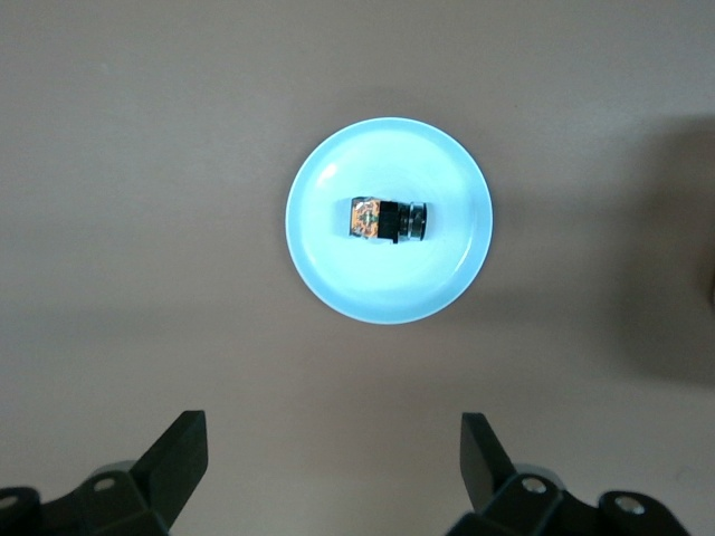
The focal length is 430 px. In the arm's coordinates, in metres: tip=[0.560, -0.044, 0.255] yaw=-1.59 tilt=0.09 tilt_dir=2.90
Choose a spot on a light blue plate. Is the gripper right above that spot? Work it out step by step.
Light blue plate: at (378, 281)
Going straight down, the gripper lands at: (355, 290)
Error right in the image ~ 0.022 m
Error up in the image ~ 0.008 m
Image right, in the arm's axes = (cos(yaw), sin(yaw)) = (cos(-1.59), sin(-1.59)) = (-0.019, -1.000)
Image up, in the arm's axes = (-sin(yaw), cos(yaw)) = (1.000, -0.019)
Move = error right * image right + error up * image up = 0.022 * (-0.019, -1.000) + 0.008 * (1.000, -0.019) = (0.008, -0.022) m
Target = tip + move = (0.560, -0.044) + (0.008, -0.022) = (0.568, -0.066) m
Length of the move = sqrt(0.008**2 + (-0.022)**2) = 0.023 m
Lined up (within 0.02 m)? 0.023 >= 0.02, so no
